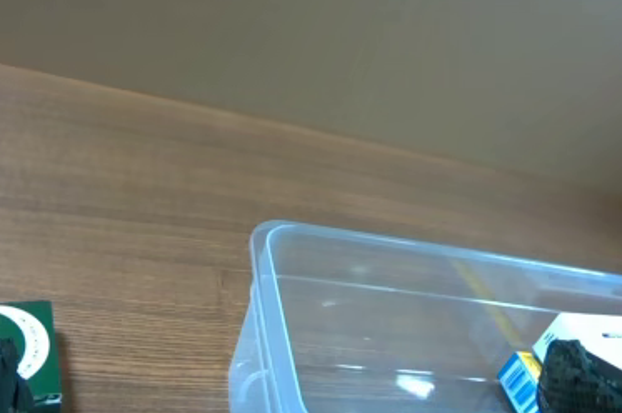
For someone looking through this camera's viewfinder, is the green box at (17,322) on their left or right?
left
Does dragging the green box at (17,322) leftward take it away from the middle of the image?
yes
